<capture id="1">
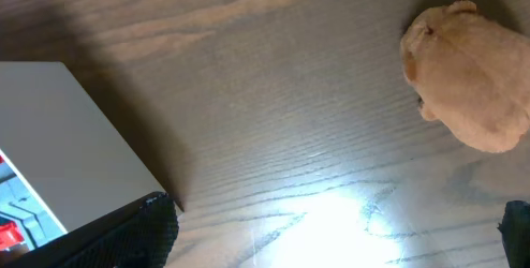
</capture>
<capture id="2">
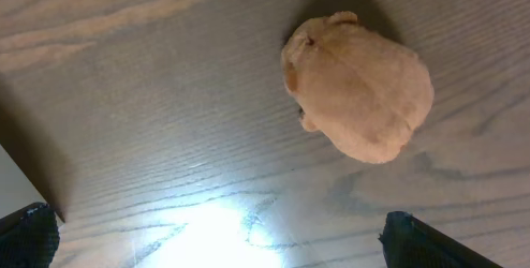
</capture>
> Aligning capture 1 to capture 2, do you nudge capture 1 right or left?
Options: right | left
left
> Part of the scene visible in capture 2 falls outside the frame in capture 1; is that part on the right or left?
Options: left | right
right
